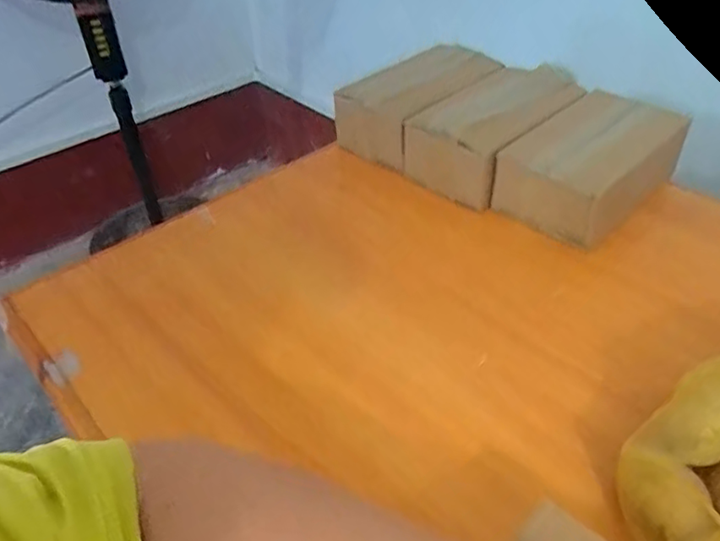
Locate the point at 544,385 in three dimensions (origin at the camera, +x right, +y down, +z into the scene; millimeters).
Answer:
(143, 89, 461)

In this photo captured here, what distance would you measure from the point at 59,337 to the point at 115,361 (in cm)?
6.1

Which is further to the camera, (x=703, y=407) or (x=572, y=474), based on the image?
(x=572, y=474)

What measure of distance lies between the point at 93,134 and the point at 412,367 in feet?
8.343

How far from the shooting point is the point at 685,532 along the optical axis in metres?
0.327

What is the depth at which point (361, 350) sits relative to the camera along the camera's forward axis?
0.490m

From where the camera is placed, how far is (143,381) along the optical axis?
650mm

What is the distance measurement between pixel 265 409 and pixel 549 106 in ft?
1.590

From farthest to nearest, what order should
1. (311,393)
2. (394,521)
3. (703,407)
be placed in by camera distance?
(311,393) → (703,407) → (394,521)

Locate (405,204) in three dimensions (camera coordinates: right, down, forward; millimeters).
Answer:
(50, -73, 661)

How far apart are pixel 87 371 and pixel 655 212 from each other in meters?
0.619

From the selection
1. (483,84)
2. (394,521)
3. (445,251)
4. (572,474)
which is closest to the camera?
(394,521)

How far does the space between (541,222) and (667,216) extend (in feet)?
0.461

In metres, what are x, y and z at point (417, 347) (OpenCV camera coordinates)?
(0.047, 0.063, 0.486)

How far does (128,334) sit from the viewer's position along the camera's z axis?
0.639m

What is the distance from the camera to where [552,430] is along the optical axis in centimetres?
43.6

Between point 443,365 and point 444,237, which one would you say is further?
point 444,237

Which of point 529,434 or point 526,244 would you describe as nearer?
point 529,434

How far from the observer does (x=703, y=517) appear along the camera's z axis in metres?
0.323

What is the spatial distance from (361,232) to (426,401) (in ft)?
0.696

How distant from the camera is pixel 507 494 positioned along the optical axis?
40.4 cm

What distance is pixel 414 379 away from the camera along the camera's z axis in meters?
0.468

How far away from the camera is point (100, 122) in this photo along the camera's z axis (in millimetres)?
2436
